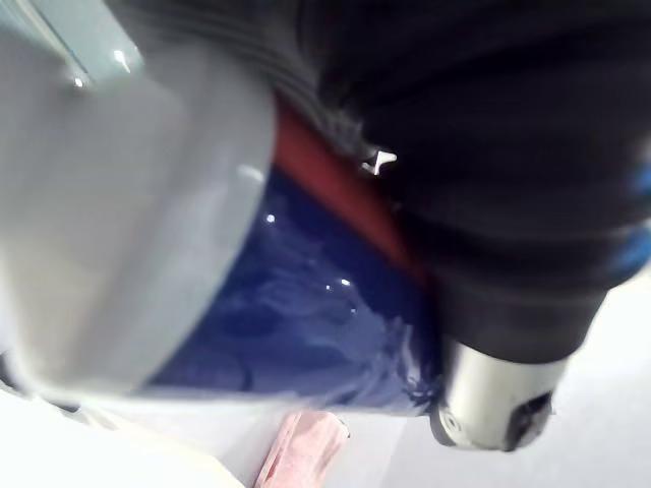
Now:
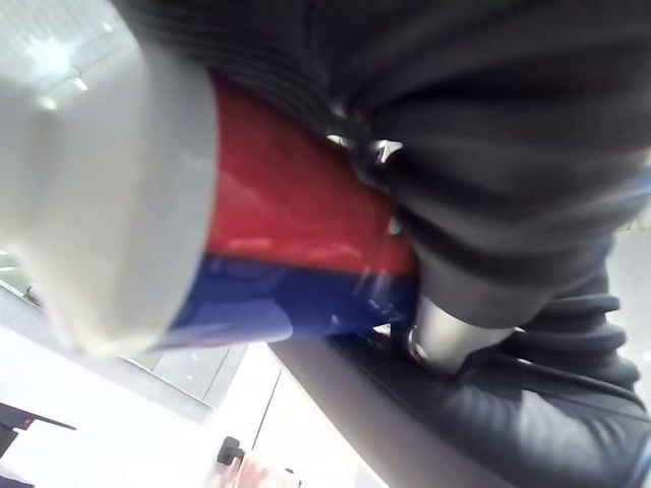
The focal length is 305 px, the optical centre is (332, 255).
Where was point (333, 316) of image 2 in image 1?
moved
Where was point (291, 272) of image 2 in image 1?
moved
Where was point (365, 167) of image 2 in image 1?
moved
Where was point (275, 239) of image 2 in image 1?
moved
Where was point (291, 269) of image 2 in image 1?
moved
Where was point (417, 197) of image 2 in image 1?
on the gripper
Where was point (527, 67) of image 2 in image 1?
on the gripper
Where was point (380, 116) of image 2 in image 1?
on the gripper
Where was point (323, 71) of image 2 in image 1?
on the gripper
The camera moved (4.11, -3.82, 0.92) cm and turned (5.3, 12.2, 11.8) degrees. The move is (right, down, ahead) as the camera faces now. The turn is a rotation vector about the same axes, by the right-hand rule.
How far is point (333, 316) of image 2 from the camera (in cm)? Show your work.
Match in image 1: it moved, so can't triangulate
Depth by eye: about 7.4 cm
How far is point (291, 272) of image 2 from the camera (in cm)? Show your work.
Match in image 1: it moved, so can't triangulate
Depth by eye: about 6.4 cm
